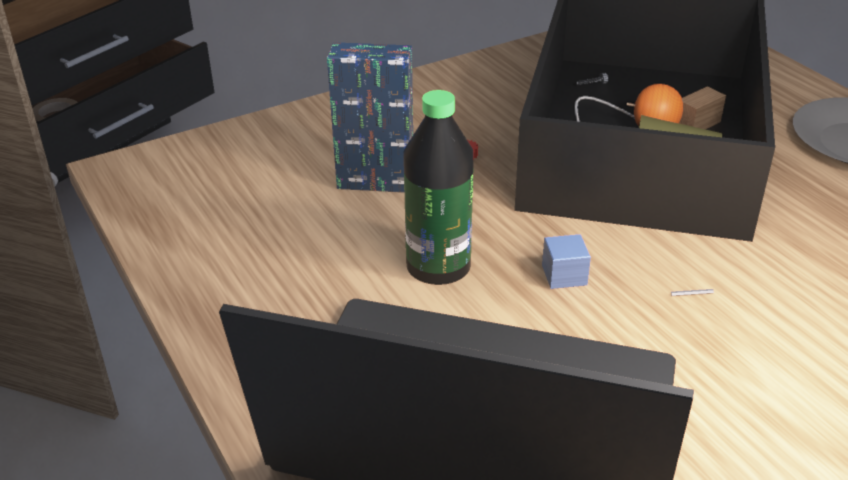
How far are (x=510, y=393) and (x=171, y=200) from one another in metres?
0.615

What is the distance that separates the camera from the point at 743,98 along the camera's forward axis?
4.240 feet

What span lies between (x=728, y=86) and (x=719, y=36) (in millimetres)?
68

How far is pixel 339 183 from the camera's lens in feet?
3.792

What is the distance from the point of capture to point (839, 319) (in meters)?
0.974

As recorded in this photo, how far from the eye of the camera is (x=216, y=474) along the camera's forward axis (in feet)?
5.700

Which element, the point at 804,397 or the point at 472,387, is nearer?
the point at 472,387

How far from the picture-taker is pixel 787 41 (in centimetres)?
304.8

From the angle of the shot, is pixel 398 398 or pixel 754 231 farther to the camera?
pixel 754 231

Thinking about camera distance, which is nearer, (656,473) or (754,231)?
(656,473)

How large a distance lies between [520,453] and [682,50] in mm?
816

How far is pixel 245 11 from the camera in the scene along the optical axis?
325.7cm

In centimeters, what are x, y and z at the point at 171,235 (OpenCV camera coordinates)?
(-27.8, -0.5, 109.3)

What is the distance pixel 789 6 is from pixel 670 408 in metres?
2.950

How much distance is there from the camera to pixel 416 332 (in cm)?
94.8

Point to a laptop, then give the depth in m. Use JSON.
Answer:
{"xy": [452, 398], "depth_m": 0.685}

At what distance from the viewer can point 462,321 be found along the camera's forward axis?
95.9cm

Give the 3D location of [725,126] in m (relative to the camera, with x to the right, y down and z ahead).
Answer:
(0.382, -0.144, 1.260)
